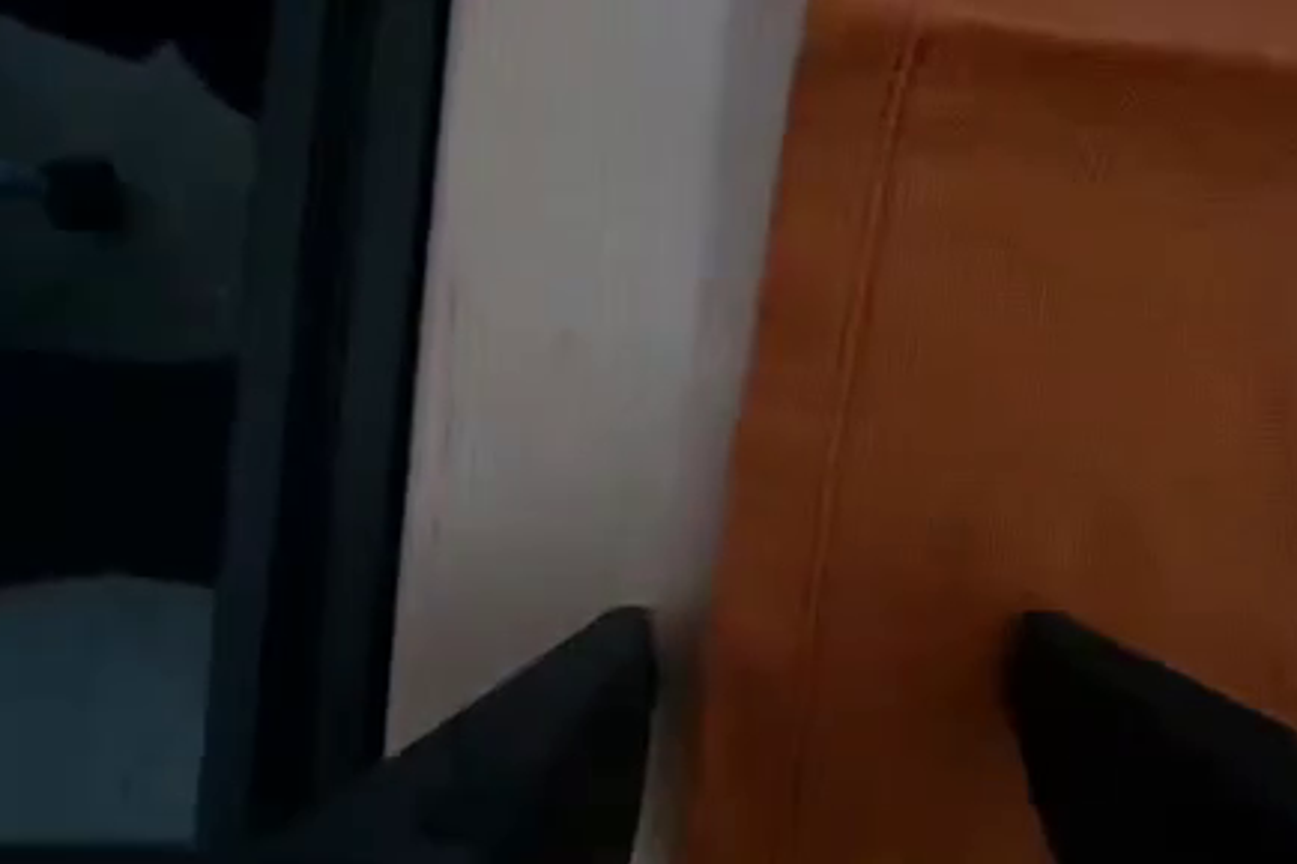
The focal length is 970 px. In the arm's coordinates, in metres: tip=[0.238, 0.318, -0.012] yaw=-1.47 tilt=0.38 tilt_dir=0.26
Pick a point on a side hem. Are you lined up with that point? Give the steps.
Side hem: pixel (805, 557)
Spot straight below the gripper: (834, 651)
Gap right in the image ≈ -0.003 m
Gap up in the image ≈ 0.011 m
Image right, in the arm's axes = (cos(yaw), sin(yaw)) = (cos(-1.47), sin(-1.47)) = (0.101, -0.995)
Image up, in the arm's axes = (-sin(yaw), cos(yaw)) = (0.995, 0.101)
Move = gap right · image right + gap up · image up = -0.003 · (0.101, -0.995) + 0.011 · (0.995, 0.101) = (0.011, 0.004) m
New position = tip + move = (0.238, 0.318) + (0.011, 0.004) = (0.249, 0.322) m
Distance to move = √(0.011² + 0.004²) = 0.012 m
Lined up (within 0.02 m)? 0.012 < 0.02, so yes
